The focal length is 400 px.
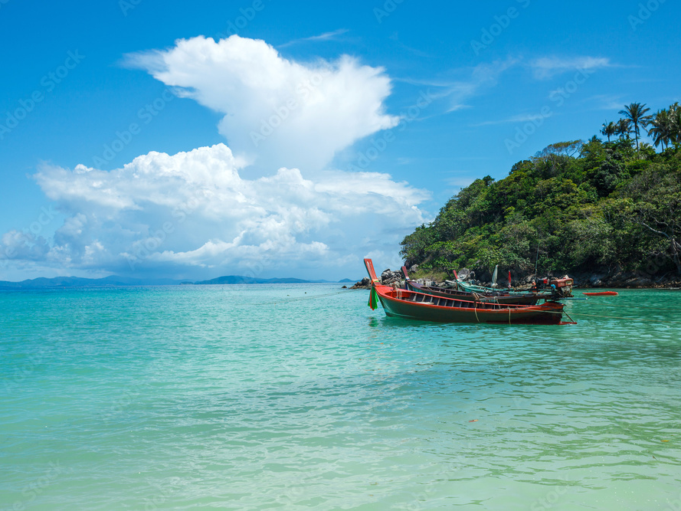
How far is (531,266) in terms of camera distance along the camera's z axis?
5127 centimetres

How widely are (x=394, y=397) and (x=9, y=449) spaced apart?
7126 millimetres

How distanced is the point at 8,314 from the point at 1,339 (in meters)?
23.7

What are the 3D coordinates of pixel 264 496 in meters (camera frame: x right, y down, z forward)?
(-0.93, 2.97, 4.98)

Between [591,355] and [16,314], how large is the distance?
4861 cm

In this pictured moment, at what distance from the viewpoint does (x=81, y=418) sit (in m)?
8.29

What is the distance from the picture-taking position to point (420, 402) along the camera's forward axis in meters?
8.59

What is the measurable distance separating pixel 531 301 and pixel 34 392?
846 inches

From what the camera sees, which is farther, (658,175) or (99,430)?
(658,175)

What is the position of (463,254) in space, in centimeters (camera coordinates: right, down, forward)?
(1833, -9, 6043)

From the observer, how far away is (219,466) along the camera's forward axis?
580cm

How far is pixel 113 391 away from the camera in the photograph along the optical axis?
34.4 ft

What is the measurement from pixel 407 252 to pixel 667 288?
42288 millimetres

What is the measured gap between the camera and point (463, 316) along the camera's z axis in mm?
21999

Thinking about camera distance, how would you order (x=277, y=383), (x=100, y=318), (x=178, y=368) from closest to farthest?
(x=277, y=383) → (x=178, y=368) → (x=100, y=318)

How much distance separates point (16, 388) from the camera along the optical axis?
11.1 metres

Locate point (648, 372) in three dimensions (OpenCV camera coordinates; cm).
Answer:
(802, 306, 1055)

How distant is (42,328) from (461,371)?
93.9 ft

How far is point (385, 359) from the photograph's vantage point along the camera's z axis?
13.6 meters

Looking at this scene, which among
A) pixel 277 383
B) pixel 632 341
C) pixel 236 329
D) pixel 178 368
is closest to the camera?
pixel 277 383

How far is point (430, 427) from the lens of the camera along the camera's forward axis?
7073mm

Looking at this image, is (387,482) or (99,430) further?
(99,430)

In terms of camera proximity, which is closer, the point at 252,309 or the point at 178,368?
the point at 178,368
